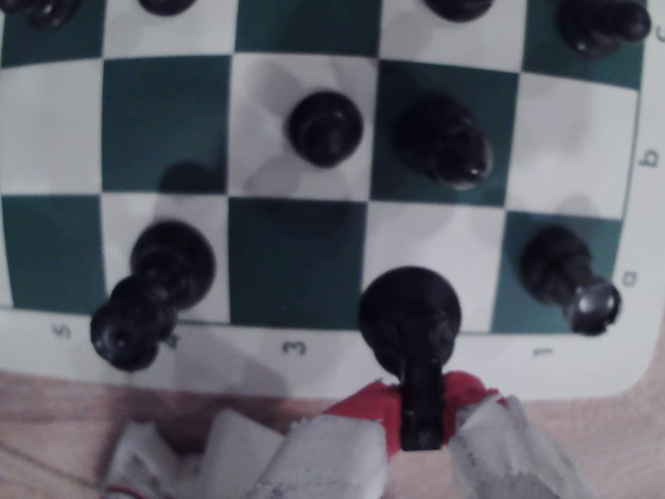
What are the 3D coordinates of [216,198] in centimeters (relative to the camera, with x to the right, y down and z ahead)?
(-3.0, -1.3, 16.0)

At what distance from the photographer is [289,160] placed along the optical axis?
0.16m

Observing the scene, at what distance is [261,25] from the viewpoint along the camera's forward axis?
145 mm

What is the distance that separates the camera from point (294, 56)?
5.83 inches

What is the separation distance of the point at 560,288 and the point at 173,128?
0.351 ft

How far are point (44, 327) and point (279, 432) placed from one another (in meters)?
0.08

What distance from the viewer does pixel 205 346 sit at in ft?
0.57

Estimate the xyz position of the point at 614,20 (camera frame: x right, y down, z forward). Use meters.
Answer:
(0.062, -0.052, 0.119)

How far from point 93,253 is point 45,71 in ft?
0.18

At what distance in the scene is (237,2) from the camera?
14.3 cm

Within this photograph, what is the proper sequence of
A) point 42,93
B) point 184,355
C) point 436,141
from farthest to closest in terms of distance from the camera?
point 184,355 → point 42,93 → point 436,141

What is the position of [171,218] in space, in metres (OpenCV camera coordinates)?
(-0.043, -0.008, 0.162)

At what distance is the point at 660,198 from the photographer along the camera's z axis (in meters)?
0.16

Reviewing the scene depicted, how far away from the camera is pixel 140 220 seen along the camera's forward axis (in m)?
0.16

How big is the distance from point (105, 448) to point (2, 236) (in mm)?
80

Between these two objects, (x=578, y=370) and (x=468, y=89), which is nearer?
(x=468, y=89)

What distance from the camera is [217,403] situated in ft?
0.60

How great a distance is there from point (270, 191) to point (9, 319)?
0.10 m

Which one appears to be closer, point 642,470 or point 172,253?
point 172,253

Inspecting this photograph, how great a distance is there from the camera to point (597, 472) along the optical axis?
193mm

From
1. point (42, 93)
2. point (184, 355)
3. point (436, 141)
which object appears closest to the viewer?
point (436, 141)

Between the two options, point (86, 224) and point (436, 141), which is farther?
point (86, 224)

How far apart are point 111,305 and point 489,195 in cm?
9.9
